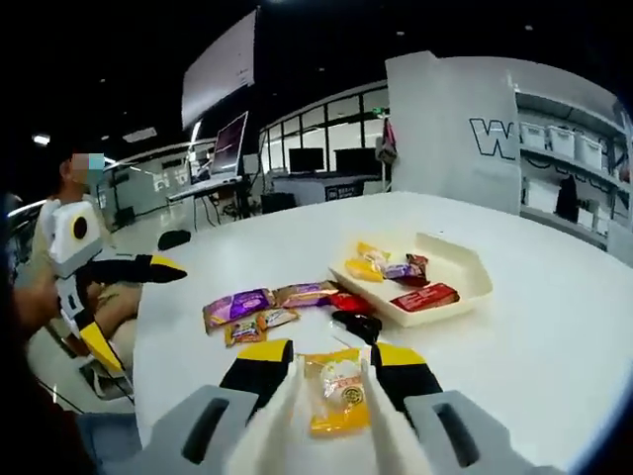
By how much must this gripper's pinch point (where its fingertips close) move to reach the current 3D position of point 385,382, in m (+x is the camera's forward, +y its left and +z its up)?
(-0.064, -0.010, 0.006)

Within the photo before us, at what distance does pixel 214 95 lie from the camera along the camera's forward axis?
1.732ft

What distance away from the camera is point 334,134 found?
3867 millimetres

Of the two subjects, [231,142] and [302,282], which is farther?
[231,142]

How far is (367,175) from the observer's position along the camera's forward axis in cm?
253.6

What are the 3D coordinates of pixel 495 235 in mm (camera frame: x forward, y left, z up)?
(431, -447, 38)

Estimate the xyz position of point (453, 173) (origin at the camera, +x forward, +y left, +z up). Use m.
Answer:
(2.088, -1.508, 0.915)

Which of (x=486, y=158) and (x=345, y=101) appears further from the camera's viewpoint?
(x=345, y=101)

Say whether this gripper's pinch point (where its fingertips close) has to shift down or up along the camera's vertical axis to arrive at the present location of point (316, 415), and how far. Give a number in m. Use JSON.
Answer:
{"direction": "down", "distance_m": 0.057}

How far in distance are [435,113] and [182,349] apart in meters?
2.907

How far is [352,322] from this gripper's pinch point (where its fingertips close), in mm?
68

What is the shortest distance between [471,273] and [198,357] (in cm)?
34.5

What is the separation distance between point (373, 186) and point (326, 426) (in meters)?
2.691

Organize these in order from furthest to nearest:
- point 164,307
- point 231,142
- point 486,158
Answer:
point 486,158 → point 231,142 → point 164,307

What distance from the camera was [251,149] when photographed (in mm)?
2286

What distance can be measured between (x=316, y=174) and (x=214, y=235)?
96.36 inches

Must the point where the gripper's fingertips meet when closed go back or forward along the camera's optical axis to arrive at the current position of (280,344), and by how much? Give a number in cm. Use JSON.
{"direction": "back", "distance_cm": 3.3}

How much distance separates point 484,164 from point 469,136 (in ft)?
1.286

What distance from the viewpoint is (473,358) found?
137 millimetres

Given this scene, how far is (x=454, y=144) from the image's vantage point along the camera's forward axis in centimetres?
195.8

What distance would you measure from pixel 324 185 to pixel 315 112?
9.842 feet

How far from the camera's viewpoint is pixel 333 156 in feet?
13.361

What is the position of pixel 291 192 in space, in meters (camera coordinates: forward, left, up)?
(2.601, 0.486, 0.732)

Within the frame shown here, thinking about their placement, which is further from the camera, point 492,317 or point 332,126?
point 332,126

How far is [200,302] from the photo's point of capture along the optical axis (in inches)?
9.07

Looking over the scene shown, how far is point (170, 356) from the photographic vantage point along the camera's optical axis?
0.142 m

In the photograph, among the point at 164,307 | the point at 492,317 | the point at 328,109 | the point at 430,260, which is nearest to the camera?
the point at 492,317
